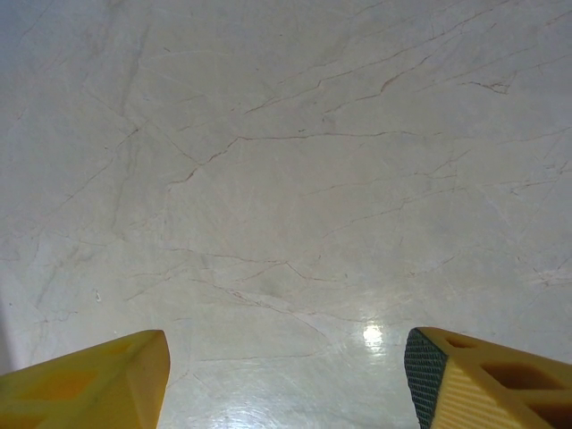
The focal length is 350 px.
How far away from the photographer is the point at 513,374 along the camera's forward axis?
7.1 centimetres

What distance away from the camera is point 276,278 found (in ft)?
0.783

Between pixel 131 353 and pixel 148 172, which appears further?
pixel 148 172

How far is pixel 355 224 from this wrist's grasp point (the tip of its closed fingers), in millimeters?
127

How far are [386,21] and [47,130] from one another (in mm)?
271

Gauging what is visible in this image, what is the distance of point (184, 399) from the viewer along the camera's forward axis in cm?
30.3

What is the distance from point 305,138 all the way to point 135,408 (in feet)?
0.545

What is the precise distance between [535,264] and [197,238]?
207 mm

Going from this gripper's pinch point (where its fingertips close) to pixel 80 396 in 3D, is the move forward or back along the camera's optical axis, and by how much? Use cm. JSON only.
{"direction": "back", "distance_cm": 3.3}

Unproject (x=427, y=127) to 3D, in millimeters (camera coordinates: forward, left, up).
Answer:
(182, -76, 46)

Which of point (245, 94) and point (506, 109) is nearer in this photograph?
point (506, 109)

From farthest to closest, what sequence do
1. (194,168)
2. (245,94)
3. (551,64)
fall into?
(194,168), (245,94), (551,64)

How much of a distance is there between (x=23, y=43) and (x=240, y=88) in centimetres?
19.6

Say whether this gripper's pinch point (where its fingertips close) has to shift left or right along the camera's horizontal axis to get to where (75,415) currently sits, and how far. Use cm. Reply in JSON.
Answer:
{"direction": "left", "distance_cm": 3.4}

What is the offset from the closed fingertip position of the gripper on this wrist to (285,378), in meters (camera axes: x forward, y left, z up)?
(0.164, -0.001, -0.085)

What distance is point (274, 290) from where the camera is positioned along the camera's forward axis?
242mm

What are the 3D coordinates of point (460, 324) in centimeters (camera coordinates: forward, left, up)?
(20.0, -10.3, -6.3)

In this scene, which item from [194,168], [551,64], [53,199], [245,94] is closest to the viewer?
[551,64]

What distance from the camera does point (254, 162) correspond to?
0.735ft

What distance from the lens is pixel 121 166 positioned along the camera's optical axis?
0.267 meters

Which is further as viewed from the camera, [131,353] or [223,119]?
[223,119]

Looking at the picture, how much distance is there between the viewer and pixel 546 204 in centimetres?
17.1

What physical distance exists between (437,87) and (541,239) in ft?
0.306

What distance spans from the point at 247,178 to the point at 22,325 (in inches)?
12.74

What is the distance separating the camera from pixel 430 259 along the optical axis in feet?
0.650

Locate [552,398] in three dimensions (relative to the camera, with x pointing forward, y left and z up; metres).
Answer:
(0.058, -0.045, -0.030)

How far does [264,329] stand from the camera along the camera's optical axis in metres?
0.253
